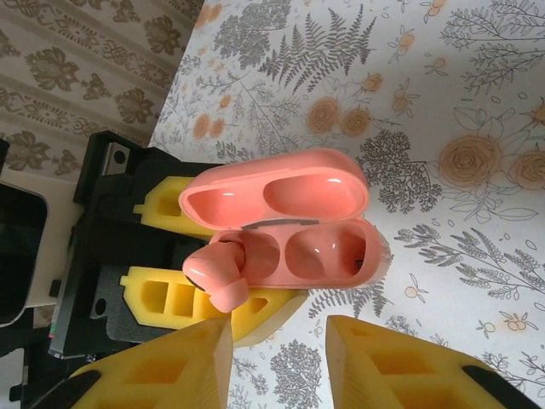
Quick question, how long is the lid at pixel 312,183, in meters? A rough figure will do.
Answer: Maybe 0.06 meters.
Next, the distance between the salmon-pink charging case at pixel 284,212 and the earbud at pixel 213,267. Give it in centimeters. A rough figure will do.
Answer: Approximately 3 centimeters.
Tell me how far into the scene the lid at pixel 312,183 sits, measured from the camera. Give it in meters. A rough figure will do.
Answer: 0.10 meters from the camera.
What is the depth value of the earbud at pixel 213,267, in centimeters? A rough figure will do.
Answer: 10 centimeters or so.
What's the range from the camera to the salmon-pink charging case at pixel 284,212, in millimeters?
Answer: 102 millimeters.
